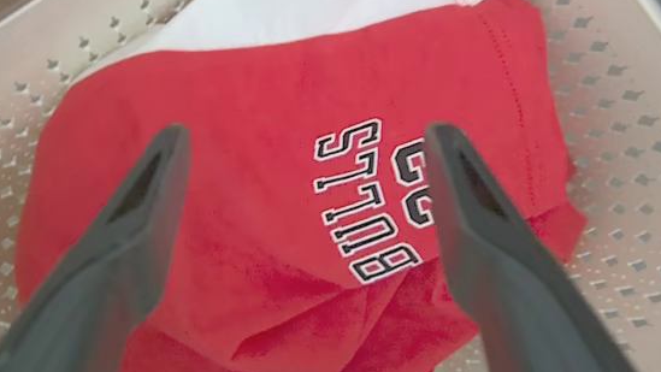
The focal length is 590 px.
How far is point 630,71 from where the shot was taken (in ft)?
0.675

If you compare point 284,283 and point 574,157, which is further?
point 574,157

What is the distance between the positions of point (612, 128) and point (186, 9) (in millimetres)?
163

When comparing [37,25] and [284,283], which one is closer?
[37,25]

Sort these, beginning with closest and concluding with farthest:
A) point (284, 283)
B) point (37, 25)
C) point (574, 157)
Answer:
point (37, 25) < point (284, 283) < point (574, 157)

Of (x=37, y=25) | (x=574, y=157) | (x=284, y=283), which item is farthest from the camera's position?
(x=574, y=157)

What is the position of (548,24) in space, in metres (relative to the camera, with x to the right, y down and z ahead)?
(0.081, -0.060, 0.216)

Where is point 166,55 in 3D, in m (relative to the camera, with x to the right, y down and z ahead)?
(-0.051, -0.040, 0.178)

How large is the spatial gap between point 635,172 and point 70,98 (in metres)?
0.204

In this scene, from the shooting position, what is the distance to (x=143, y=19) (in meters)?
0.178

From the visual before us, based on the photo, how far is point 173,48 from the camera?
0.180 m

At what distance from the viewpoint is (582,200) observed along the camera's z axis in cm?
25.8

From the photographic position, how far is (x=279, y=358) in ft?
0.663

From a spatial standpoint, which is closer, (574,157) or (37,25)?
(37,25)

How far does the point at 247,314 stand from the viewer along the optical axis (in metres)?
0.193

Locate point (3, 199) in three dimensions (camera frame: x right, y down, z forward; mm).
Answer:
(-114, 5, 201)

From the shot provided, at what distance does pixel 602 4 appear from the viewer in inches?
7.72

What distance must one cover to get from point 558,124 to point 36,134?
18.7cm

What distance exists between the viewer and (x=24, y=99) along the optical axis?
0.566ft

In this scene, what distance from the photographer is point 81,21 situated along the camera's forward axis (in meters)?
0.162

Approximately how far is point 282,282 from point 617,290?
143mm

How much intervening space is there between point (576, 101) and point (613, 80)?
0.061 feet
